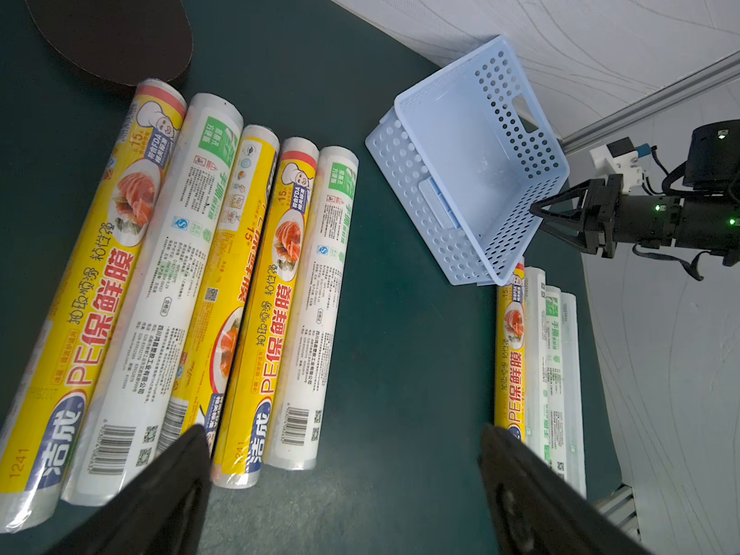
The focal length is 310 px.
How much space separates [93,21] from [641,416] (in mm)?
1002

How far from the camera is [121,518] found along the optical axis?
59mm

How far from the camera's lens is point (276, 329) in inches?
10.77

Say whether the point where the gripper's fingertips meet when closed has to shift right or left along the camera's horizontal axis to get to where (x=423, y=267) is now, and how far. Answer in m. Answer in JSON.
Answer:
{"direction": "right", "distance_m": 0.079}

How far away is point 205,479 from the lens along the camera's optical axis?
90 millimetres

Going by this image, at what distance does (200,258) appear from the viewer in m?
0.24

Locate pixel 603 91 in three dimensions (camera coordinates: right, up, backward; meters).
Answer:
(0.469, 0.353, -0.651)

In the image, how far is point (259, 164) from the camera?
28.3cm

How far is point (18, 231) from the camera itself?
20.7 cm

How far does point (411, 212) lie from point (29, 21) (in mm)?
399

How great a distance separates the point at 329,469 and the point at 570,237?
39.2 cm

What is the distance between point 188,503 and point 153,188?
230mm

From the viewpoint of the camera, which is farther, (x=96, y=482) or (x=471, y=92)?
(x=471, y=92)

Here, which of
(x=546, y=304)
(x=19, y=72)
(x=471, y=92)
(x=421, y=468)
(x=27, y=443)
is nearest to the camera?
(x=27, y=443)

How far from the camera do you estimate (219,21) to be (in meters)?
0.32

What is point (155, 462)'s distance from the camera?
7.4 cm

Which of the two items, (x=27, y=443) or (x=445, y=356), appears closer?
(x=27, y=443)

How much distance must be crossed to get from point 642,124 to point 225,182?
2.833 feet

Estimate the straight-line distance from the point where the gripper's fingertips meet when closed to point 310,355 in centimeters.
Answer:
19.1

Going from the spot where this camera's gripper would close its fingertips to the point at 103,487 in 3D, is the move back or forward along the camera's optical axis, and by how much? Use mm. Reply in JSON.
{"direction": "forward", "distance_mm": 88}

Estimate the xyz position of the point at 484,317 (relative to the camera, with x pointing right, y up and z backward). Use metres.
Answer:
(0.176, -0.058, -0.498)

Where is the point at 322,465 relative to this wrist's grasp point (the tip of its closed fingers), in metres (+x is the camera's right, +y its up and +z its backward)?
(-0.044, -0.131, -0.222)

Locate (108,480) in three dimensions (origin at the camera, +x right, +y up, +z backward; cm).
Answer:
(-16.3, -11.9, -18.5)

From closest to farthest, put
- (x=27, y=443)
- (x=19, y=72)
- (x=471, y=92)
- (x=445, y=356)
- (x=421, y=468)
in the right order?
(x=27, y=443)
(x=19, y=72)
(x=421, y=468)
(x=445, y=356)
(x=471, y=92)

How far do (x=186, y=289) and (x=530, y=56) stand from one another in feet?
2.13

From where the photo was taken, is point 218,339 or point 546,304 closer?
point 218,339

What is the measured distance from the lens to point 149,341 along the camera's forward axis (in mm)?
208
